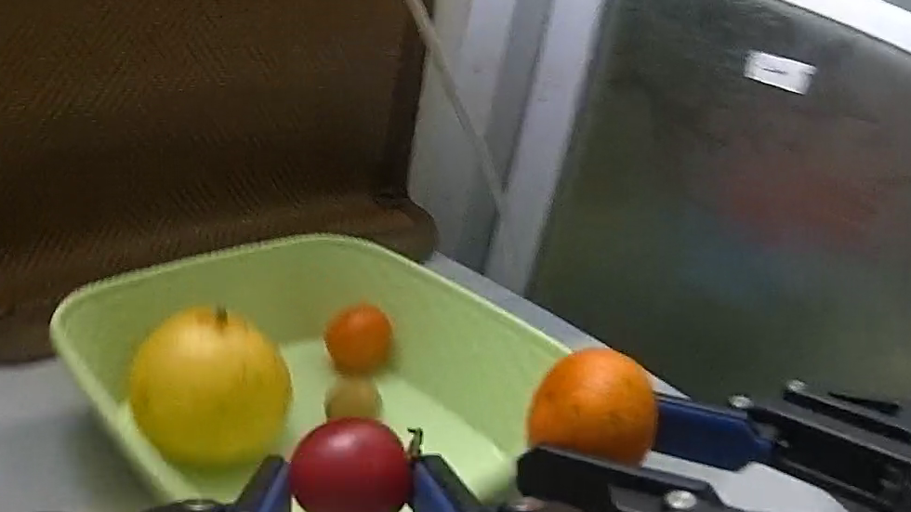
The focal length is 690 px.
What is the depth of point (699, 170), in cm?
41.4
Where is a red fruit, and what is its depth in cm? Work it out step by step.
Location: (347, 471)
Edges: (289, 473), (410, 473)
Span in pixels = 410 - 289 = 121 px
True span ≈ 2.4 cm
Depth = focal length * true span / span in pixels = 690 * 2.4 / 121 = 13.7 cm
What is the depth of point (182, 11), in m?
0.336
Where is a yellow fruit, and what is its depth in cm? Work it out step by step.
Location: (207, 384)
Edges: (128, 387), (291, 387)
Span in pixels = 291 - 128 = 163 px
True span ≈ 5.9 cm
Depth = focal length * true span / span in pixels = 690 * 5.9 / 163 = 25.0 cm
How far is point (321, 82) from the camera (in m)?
0.421
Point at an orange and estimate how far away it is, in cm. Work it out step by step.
Location: (357, 337)
Edges: (345, 309), (376, 370)
Span in pixels = sqrt((376 - 345)^2 + (370 - 309)^2) = 68 px
True span ≈ 3.2 cm
Depth = focal length * true span / span in pixels = 690 * 3.2 / 68 = 32.5 cm
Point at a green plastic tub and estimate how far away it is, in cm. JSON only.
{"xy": [461, 379], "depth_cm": 30.9}
